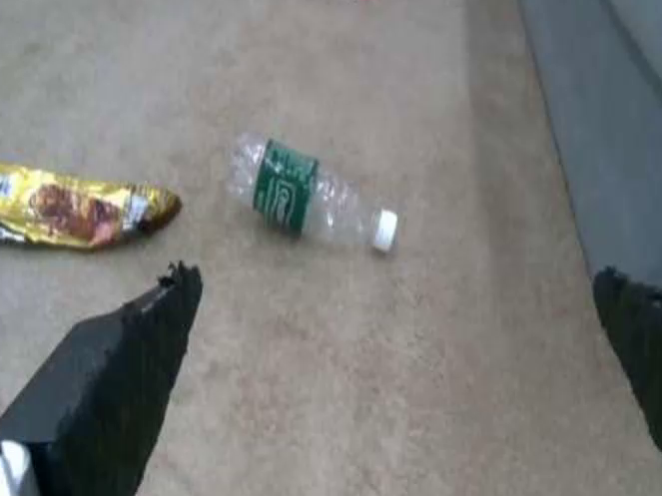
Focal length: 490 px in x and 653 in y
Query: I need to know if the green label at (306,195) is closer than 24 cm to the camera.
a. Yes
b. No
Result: b
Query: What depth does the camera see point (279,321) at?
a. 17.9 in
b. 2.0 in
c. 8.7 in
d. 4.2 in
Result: a
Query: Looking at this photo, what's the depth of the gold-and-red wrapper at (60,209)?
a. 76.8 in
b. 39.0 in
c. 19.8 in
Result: c
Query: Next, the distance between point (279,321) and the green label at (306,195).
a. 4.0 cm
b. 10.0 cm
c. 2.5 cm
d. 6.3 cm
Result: b
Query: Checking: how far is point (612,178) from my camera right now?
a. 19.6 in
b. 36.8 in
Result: a
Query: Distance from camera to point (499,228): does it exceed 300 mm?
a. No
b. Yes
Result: b
